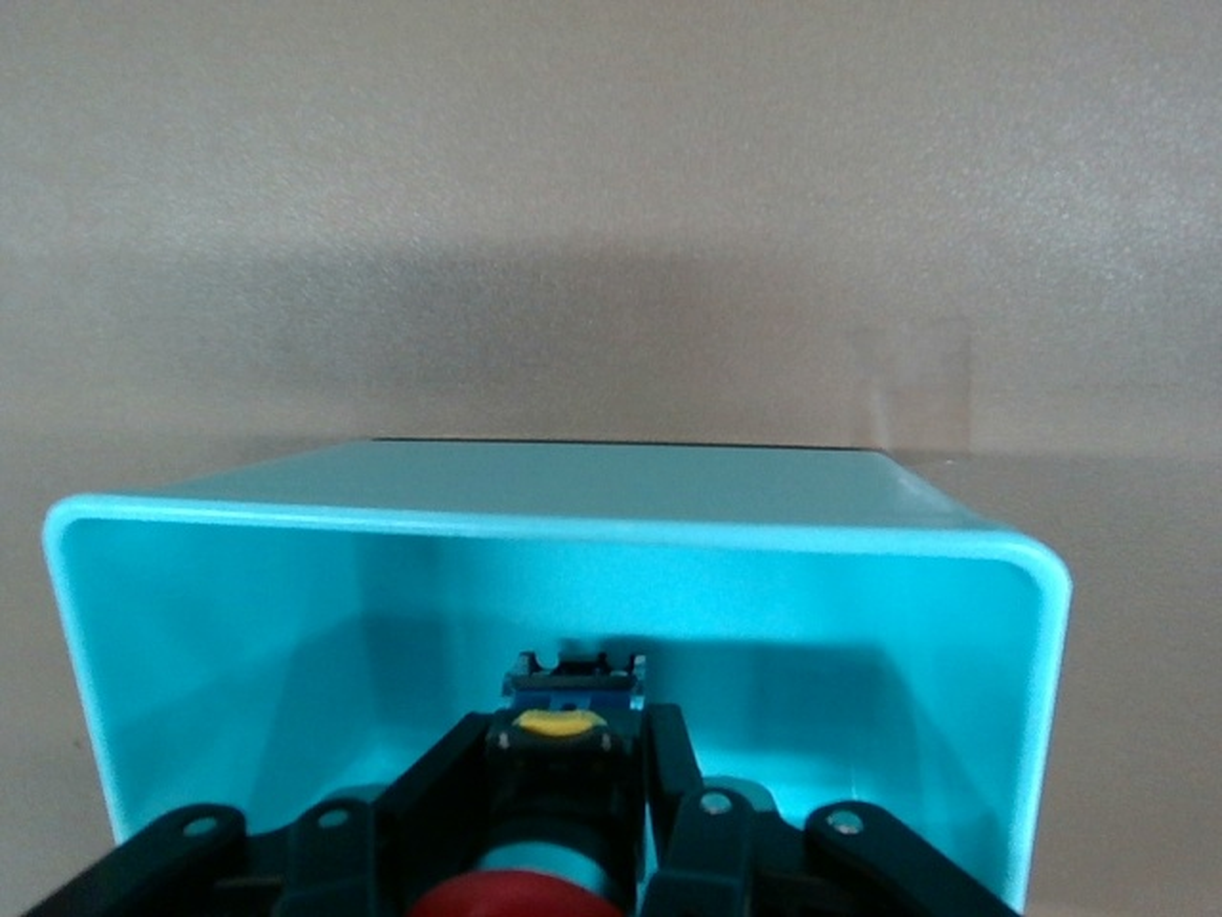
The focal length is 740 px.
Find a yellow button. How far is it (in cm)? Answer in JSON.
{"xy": [554, 725], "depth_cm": 13.7}
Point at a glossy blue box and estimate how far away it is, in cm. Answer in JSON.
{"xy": [281, 625], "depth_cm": 15.9}
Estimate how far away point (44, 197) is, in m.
0.183
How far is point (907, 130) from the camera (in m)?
0.147
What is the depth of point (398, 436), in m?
0.185
